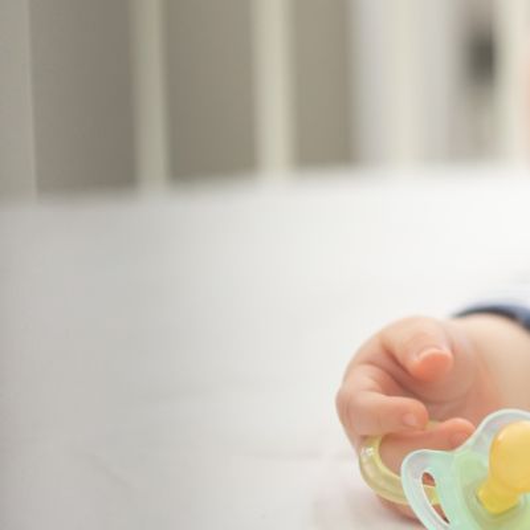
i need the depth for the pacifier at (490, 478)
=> About 0.370 m.
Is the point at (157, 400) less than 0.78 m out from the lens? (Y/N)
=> Y.
